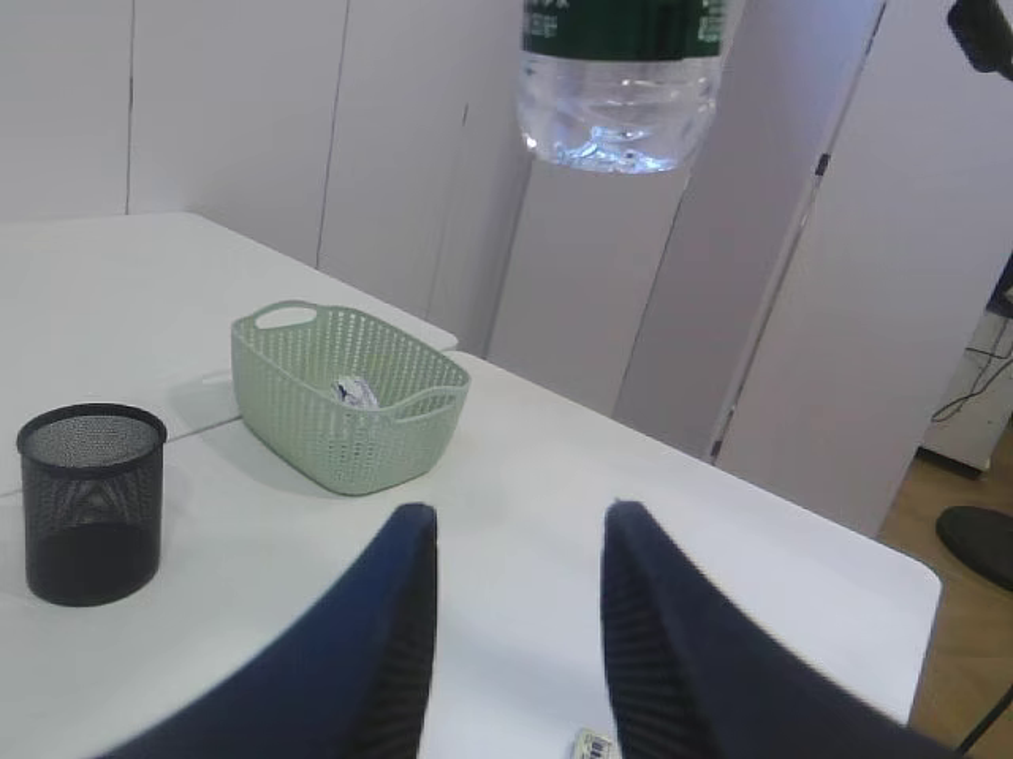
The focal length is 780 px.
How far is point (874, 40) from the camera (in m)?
1.465
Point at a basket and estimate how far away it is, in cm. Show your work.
Position in the image: (360, 451)
Edge pixels: (232, 336), (442, 453)
Apparent span = √((442 − 232)² + (453 − 336)²) = 240 px
True span ≈ 21.1 cm
Distance from the camera = focal length × true span ÷ apparent span = 780 × 21.1 ÷ 240 = 68.6 cm
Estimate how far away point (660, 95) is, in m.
0.209
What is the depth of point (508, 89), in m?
1.817
